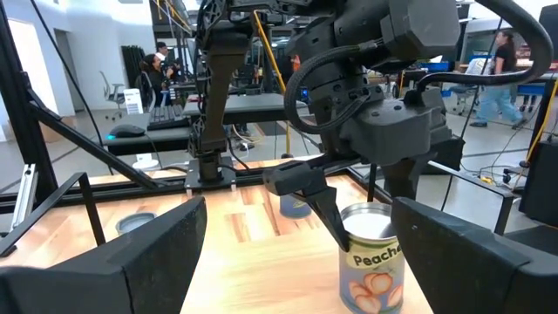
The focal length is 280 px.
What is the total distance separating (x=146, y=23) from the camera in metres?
4.436

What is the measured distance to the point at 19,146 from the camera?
58.6 centimetres

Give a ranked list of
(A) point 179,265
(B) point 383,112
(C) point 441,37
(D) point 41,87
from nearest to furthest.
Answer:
(A) point 179,265 → (C) point 441,37 → (B) point 383,112 → (D) point 41,87

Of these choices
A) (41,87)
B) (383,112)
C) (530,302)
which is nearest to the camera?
(530,302)

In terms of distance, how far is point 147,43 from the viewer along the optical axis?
4516 mm

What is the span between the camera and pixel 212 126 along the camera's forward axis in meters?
0.628

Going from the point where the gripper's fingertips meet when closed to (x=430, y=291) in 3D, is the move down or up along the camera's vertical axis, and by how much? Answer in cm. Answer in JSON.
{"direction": "down", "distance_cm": 2.2}

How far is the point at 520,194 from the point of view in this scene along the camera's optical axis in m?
2.157

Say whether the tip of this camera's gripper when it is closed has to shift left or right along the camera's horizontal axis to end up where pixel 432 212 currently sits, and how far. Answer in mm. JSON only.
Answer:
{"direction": "right", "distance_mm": 38}

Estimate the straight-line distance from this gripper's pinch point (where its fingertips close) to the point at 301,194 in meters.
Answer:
0.144

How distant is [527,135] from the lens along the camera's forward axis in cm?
363.5

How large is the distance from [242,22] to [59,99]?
5.000 meters

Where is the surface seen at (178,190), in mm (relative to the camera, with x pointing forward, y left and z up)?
(692, 244, -80)

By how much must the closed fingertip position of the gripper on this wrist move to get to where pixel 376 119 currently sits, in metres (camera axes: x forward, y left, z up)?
(0.112, -0.067, 0.049)

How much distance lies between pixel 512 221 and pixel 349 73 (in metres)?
2.368

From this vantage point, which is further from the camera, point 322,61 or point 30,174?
point 30,174

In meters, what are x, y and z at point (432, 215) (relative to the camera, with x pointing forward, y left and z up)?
(0.086, -0.048, -0.018)

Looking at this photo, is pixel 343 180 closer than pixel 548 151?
Yes

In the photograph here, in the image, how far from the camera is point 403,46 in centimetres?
19.2

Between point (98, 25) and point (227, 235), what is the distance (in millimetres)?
5141

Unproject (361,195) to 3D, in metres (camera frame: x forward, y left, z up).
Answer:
(0.652, -0.195, -0.087)

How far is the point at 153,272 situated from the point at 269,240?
0.373m

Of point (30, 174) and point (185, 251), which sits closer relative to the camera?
point (185, 251)

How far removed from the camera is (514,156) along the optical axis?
9.943 ft

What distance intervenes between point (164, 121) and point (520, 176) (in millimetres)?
2819

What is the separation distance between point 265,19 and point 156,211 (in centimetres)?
97.9

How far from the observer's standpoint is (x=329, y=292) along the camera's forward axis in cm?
32.7
